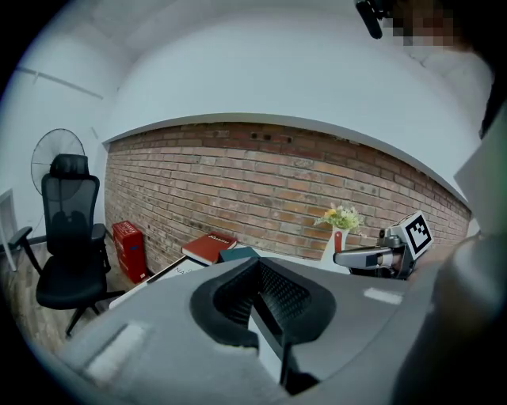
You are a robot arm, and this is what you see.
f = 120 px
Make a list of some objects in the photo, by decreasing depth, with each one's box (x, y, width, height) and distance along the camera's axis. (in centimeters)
- red book: [182, 232, 55, 33], 49.5 cm
- white flower vase: [320, 226, 29, 44], 47.4 cm
- yellow white flower bouquet: [314, 204, 50, 28], 44.5 cm
- teal book: [218, 247, 41, 16], 42.9 cm

